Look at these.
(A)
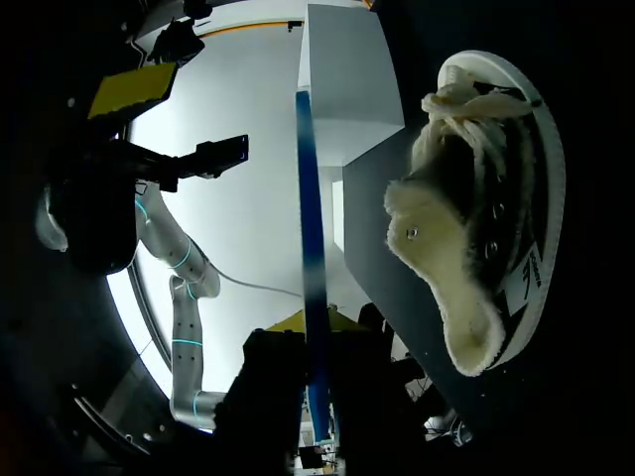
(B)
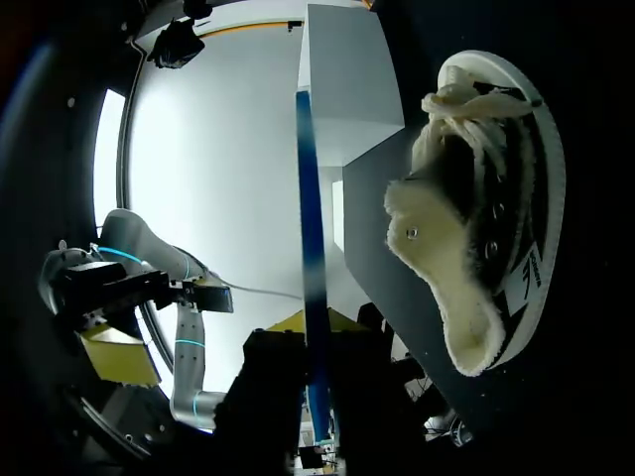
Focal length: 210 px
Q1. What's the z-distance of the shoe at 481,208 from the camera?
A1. 7.0 centimetres.

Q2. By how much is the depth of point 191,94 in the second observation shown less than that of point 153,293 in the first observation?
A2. 33.4 centimetres.

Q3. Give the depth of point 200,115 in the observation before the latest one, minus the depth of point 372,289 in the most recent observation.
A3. 73.8 centimetres.

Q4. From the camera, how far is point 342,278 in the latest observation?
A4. 172.6 centimetres.

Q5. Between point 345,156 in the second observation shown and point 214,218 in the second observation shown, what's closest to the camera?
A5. Point 345,156 in the second observation shown.

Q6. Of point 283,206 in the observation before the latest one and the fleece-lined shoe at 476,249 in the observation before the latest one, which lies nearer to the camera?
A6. The fleece-lined shoe at 476,249 in the observation before the latest one.

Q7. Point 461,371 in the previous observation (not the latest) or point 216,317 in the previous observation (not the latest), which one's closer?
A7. Point 461,371 in the previous observation (not the latest).

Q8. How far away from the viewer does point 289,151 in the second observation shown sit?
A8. 139.2 centimetres.

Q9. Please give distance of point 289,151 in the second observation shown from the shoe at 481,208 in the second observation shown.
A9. 147.8 centimetres.

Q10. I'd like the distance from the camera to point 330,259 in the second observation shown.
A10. 168.3 centimetres.

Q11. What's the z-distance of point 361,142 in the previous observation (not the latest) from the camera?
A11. 36.0 centimetres.

